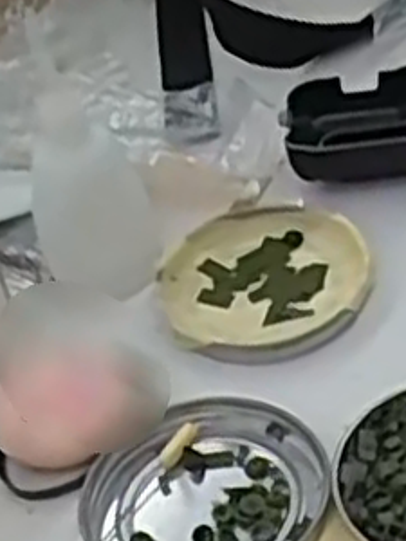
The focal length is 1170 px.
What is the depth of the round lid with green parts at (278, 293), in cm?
44.5
